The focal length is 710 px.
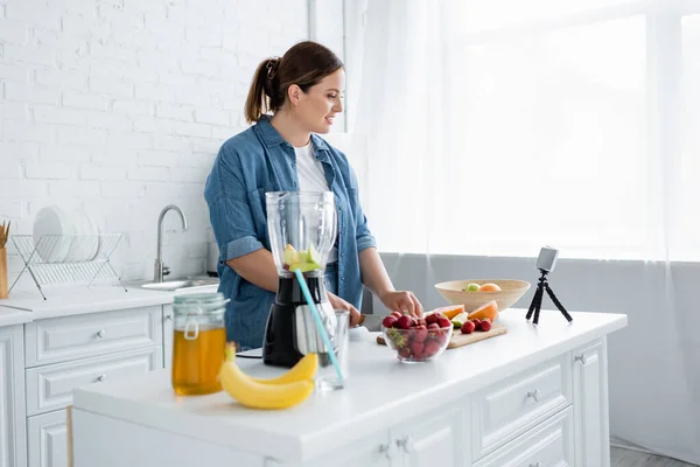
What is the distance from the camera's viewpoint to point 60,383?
2682 mm

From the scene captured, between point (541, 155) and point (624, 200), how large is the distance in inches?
20.5

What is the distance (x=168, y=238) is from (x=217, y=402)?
2.75 m

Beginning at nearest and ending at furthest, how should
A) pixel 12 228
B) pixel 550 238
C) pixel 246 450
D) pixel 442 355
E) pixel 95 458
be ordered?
1. pixel 246 450
2. pixel 95 458
3. pixel 442 355
4. pixel 12 228
5. pixel 550 238

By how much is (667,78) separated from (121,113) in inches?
108

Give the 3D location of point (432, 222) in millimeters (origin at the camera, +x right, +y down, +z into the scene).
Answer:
(503, -68, 4352)

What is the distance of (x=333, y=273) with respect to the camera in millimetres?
2221

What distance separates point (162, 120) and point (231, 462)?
9.64 ft

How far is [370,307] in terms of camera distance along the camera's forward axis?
4.57 meters

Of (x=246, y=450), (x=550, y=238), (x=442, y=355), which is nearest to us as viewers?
(x=246, y=450)

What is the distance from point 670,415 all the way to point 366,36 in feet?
9.46

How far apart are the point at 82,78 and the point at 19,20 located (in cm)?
38

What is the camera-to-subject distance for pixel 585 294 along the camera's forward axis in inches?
150

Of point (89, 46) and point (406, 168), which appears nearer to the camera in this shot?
point (89, 46)

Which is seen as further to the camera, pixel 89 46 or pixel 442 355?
pixel 89 46

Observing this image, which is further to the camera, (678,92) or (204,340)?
(678,92)

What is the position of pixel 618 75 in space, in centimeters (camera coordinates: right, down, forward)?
(142, -83, 375)

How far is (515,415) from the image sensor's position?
5.67 ft

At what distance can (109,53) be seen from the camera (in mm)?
3564

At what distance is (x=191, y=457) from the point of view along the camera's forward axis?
4.00ft

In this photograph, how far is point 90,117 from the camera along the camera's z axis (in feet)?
11.4

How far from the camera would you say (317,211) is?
164cm

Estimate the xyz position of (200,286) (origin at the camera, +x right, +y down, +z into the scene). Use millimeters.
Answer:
(-729, 258, 3461)
